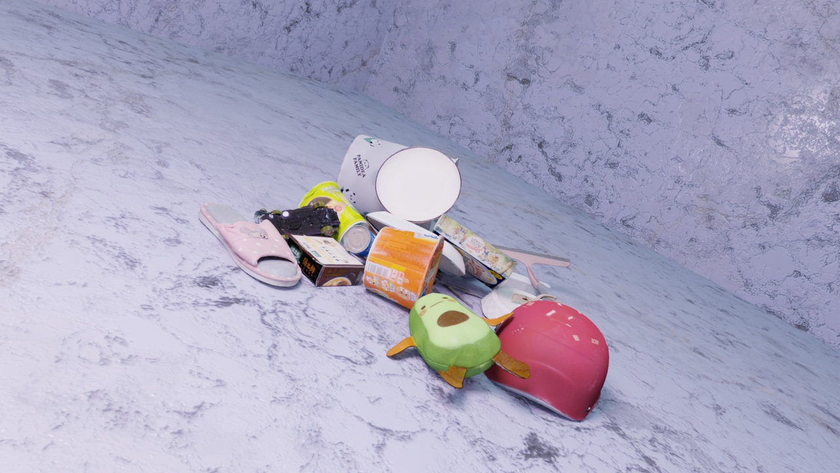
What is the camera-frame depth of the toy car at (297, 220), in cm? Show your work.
Opposite edges: (256, 220), (338, 217)
True span across the view ≈ 15.7 cm
Apparent span = √((338 − 256)² + (220 − 217)²) = 82 px
Focal length ≈ 600 px
Depth = focal length × true span / apparent span = 600 × 15.7 / 82 = 114.9 cm
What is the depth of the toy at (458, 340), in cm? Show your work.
Opposite edges: (404, 338), (530, 375)
True span across the view ≈ 20.7 cm
Apparent span = √((530 − 404)² + (375 − 338)²) = 131 px
Depth = focal length × true span / apparent span = 600 × 20.7 / 131 = 94.8 cm
